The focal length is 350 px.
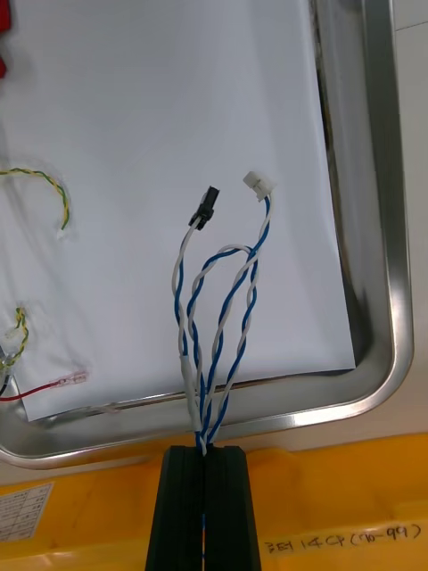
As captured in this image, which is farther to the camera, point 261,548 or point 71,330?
point 71,330

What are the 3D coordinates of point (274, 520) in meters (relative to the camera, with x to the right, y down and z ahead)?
(0.037, 0.128, 0.190)

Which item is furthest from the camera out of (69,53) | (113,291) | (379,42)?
(113,291)

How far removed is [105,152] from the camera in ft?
0.582

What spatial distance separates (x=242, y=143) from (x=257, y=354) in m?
0.119

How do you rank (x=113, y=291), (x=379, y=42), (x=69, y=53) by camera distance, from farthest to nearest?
(x=113, y=291)
(x=69, y=53)
(x=379, y=42)

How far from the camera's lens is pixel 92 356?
220 millimetres

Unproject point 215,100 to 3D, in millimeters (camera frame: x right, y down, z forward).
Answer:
(4, -89, 168)

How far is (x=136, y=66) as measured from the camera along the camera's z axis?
0.537ft

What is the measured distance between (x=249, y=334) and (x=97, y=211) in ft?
0.361

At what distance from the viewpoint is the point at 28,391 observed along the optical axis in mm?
230

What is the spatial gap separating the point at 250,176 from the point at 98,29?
96 millimetres

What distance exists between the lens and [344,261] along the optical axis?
0.627 ft

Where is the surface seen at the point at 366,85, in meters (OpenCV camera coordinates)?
(0.064, -0.080, 0.139)

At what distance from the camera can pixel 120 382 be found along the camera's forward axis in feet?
0.739

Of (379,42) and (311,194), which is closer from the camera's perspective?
(379,42)

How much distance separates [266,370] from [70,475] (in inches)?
6.64

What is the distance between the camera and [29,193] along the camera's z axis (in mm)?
186

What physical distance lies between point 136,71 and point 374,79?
104mm

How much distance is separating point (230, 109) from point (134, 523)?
0.748 ft

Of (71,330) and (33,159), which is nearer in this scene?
(33,159)

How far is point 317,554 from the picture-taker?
7.09 inches

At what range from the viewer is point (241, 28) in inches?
6.19
